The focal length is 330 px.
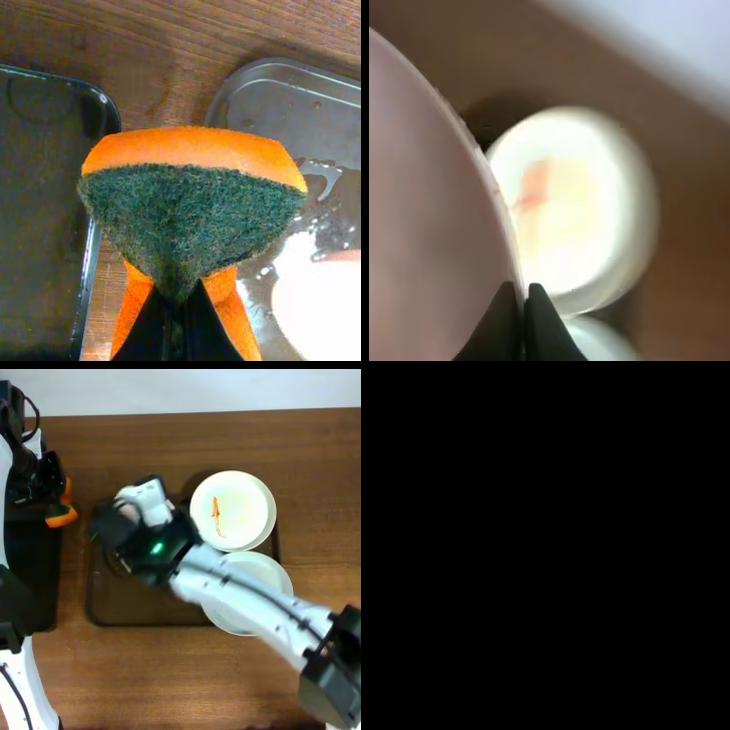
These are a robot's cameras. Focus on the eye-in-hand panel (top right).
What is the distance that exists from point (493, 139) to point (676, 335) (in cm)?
30.7

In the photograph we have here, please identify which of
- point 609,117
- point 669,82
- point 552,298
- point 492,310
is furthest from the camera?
point 669,82

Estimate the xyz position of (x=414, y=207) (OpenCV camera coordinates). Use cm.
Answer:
(-5.2, 1.0, 12.2)

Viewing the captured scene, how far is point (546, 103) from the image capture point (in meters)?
0.386

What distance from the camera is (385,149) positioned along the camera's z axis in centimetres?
11.9

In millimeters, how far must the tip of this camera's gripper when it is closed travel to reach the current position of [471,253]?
33

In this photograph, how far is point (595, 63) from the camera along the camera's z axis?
0.460 metres

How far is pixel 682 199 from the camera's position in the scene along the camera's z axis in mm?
476

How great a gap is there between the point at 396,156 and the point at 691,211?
0.445 m

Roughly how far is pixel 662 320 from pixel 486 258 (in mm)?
334

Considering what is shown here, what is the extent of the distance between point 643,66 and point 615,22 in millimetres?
94

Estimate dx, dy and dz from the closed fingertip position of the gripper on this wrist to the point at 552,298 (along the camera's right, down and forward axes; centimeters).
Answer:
(1.1, 7.6, 21.3)

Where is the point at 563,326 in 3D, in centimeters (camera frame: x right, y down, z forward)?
(0.3, 3.1, 6.8)

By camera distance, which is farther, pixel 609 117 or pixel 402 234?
pixel 609 117

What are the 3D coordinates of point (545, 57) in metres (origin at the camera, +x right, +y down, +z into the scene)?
(-0.006, -0.154, 0.408)

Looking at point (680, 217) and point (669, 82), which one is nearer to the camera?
point (680, 217)

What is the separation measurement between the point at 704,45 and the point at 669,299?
0.354 metres

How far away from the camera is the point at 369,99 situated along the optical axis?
0.116 meters

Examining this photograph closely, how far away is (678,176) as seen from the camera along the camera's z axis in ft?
1.601

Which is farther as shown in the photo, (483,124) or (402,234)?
(483,124)

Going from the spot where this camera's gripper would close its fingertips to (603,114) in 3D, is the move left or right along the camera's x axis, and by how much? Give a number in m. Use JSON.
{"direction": "right", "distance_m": 0.078}

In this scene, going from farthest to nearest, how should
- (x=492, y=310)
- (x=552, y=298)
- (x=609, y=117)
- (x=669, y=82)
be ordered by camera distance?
(x=669, y=82), (x=609, y=117), (x=552, y=298), (x=492, y=310)

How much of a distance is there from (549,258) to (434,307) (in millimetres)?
200

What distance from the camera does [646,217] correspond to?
42.2cm

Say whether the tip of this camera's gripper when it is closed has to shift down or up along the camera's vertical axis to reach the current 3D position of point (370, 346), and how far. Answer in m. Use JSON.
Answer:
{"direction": "down", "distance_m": 0.037}

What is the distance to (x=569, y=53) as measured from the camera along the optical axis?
435 millimetres

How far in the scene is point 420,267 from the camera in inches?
4.89
